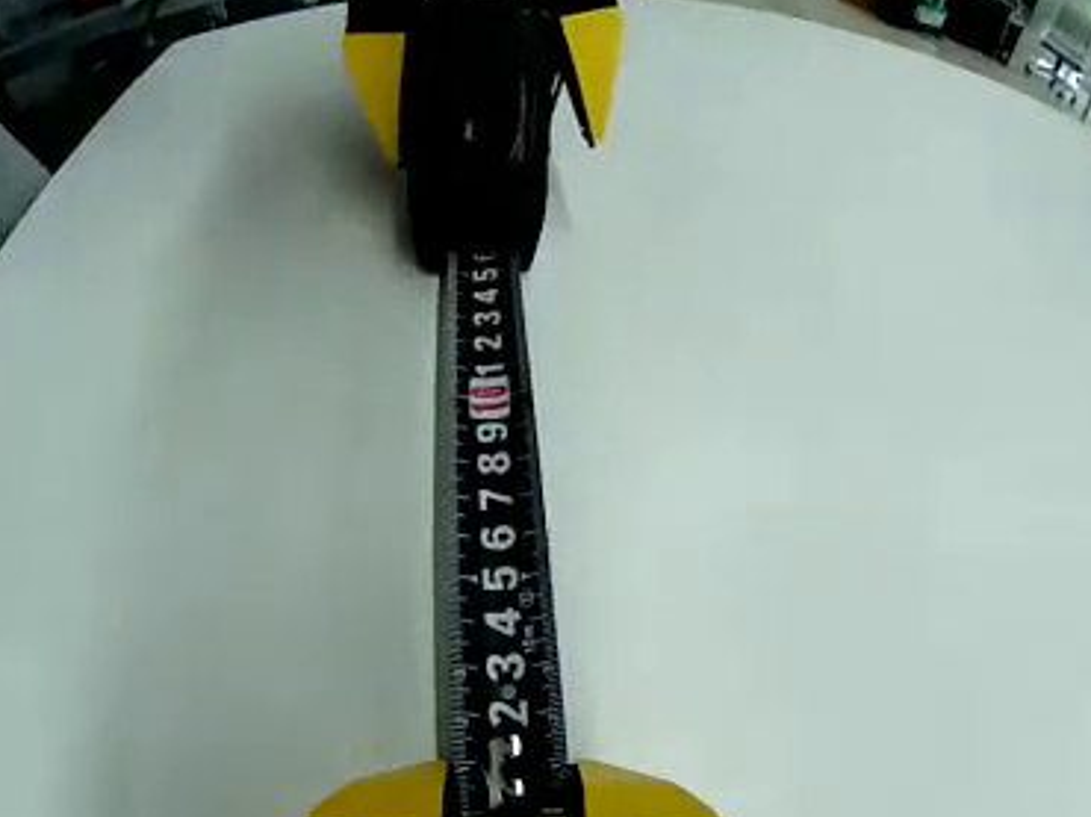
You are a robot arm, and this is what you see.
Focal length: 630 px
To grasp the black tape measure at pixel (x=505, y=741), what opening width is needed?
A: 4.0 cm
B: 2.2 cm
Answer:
B
